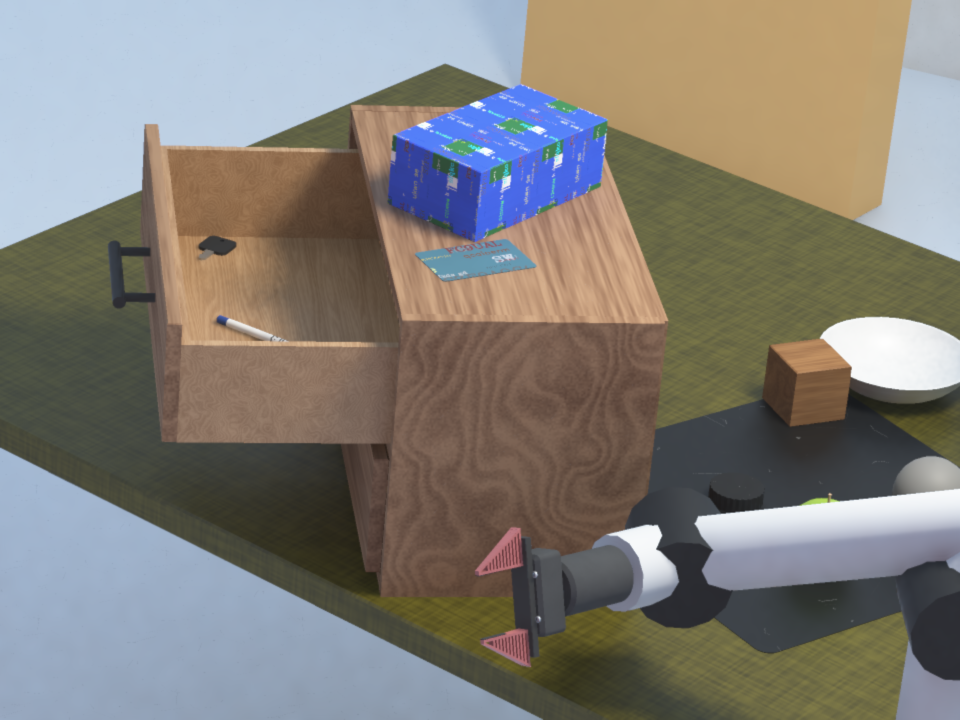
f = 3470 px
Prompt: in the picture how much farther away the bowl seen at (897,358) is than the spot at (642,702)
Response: 1.8 feet

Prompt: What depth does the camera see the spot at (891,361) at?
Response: 10.7 feet

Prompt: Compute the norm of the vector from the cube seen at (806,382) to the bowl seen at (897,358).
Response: 0.6 feet

